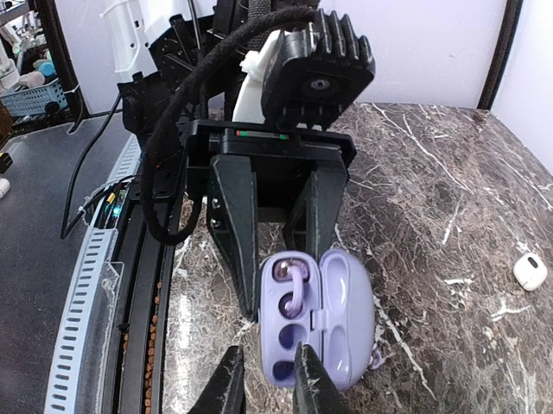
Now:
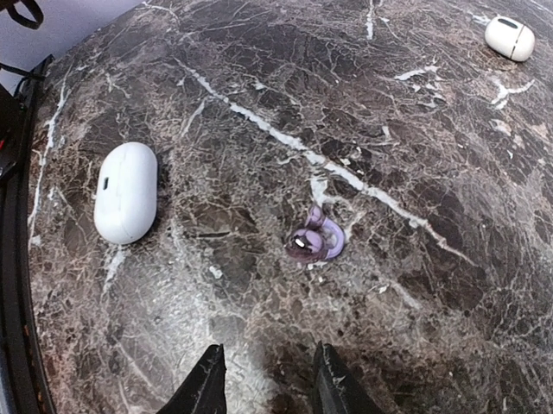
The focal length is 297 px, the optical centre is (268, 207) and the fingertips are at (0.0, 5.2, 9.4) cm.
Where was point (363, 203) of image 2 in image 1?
[396, 349]
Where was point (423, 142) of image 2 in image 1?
[440, 328]
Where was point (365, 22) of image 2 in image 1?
[446, 228]
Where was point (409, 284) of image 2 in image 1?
[401, 395]
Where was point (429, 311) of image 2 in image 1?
[404, 411]
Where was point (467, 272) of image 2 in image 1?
[429, 401]
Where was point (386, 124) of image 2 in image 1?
[426, 310]
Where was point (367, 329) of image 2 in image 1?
[374, 408]
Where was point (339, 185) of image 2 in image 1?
[388, 335]
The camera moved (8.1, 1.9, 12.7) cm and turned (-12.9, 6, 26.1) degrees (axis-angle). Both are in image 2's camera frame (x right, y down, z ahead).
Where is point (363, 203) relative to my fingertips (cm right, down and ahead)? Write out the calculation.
In image 1: (396, 349)
Lens distortion: too large to triangulate
Depth by eye ≈ 14.2 cm
Right of the camera ≈ 4.7 cm
Down from the camera ≈ -0.2 cm
From the fingertips = (right, down, depth) - fingertips = (4.7, -0.2, 14.2) - (0.0, 5.2, 9.4) = (4.7, -5.4, 4.8) cm
Between the fingers? no
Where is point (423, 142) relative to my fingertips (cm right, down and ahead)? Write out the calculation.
In image 1: (440, 328)
Lens distortion: too large to triangulate
Depth by eye ≈ 15.1 cm
Right of the camera ≈ 8.9 cm
Down from the camera ≈ -3.7 cm
From the fingertips = (right, down, depth) - fingertips = (8.9, -3.7, 15.1) - (0.0, 5.2, 9.4) = (8.9, -8.9, 5.7) cm
Between the fingers? no
